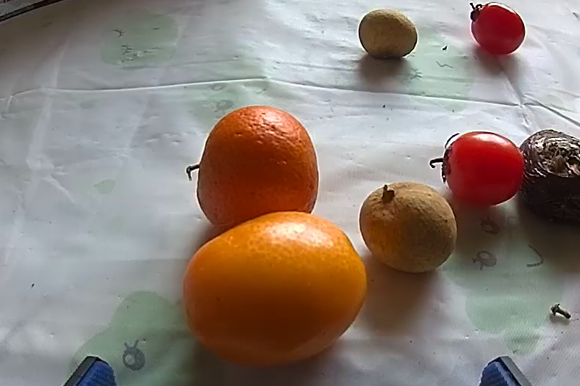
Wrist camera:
Query: Can you see whether the dark wrinkled fruit at (566, 182) or the orange at (276, 288) is farther from the camera?
Result: The dark wrinkled fruit.
